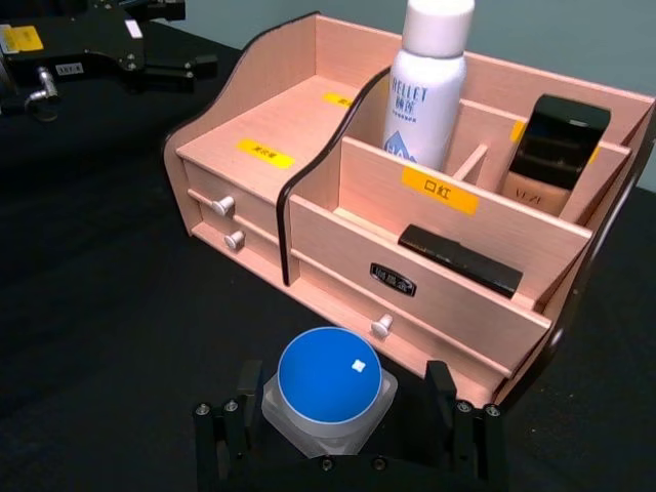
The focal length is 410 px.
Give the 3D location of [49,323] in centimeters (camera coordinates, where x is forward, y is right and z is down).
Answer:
(28.8, -19.9, 5.6)

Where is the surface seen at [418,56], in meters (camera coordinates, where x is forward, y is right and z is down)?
(0.220, 0.051, -0.104)

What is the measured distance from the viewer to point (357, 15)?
20.02 inches

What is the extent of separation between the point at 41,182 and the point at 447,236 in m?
0.397

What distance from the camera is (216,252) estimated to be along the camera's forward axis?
0.337m

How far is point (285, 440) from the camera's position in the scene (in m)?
0.232

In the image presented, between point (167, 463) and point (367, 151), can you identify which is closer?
point (167, 463)

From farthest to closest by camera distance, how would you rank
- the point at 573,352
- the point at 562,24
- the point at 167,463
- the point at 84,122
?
the point at 84,122 → the point at 562,24 → the point at 573,352 → the point at 167,463

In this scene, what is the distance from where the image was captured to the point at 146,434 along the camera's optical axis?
23.5 centimetres

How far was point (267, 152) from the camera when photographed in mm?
298

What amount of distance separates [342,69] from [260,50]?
0.272 feet

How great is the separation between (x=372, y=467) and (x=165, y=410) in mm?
183

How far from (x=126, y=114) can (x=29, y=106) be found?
22.4cm

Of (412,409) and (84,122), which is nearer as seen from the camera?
(412,409)

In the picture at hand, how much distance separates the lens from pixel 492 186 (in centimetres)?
28.8

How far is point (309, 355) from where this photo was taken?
21.3 centimetres

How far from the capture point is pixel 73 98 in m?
0.531

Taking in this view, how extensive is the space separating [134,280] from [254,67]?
196 mm

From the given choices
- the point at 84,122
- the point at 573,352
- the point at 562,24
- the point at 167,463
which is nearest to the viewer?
the point at 167,463

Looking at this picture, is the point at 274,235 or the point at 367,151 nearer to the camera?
the point at 367,151

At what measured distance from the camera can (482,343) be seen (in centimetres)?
22.0

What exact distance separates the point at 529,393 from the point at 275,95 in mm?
306

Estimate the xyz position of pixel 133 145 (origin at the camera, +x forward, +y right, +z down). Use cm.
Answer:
(45.4, -21.7, -11.5)
